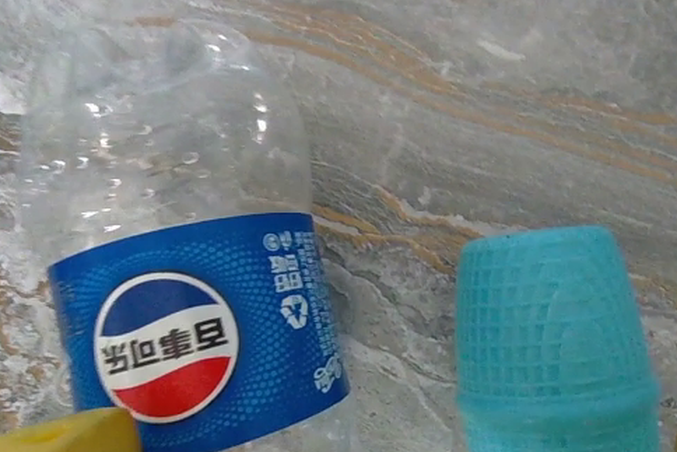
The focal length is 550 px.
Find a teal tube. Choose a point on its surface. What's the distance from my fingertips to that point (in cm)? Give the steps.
Where the fingertips would meet: pixel (409, 431), depth ≈ 9.3 cm
Teal tube: pixel (554, 378), depth ≈ 10.8 cm
Ahead = object depth − fingertip depth = 10.8 − 9.3 = 1.5 cm
Right of the fingertips ≈ 2.9 cm
Down from the fingertips ≈ -0.5 cm
Straight-line distance = √(ahead² + right² + down²) = √(1.5² + 2.9² + (-0.5)²) = 3.3 cm
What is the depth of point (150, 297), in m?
0.10
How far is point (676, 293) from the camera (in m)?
0.15
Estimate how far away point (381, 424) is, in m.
0.15
